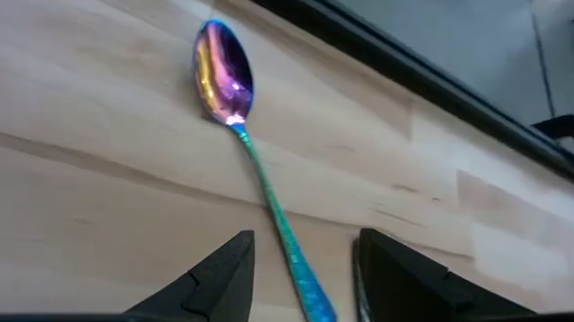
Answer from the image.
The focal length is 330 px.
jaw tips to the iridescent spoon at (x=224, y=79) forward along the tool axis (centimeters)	8.7
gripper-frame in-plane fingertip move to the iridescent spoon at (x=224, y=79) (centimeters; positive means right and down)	(-3.9, -4.8)
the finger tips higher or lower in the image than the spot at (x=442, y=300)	higher
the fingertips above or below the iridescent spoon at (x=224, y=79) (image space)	below
